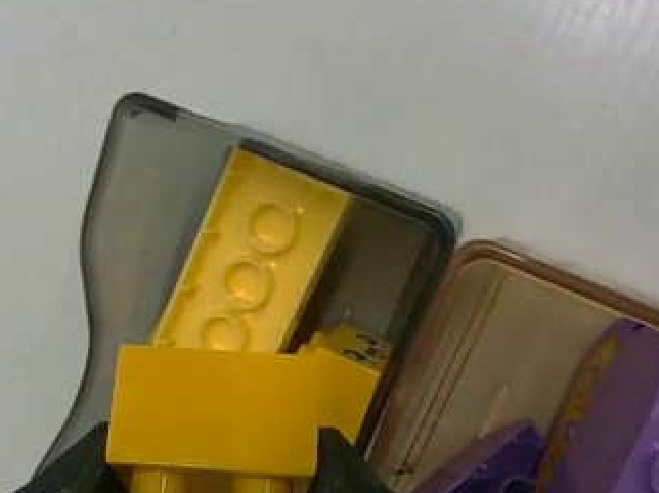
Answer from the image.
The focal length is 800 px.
From the hand's current position, the small yellow plastic brick at (x=267, y=236) is to the right.
The along-axis distance from the fingertips to the small yellow plastic brick at (x=267, y=236) works out to 3 in.
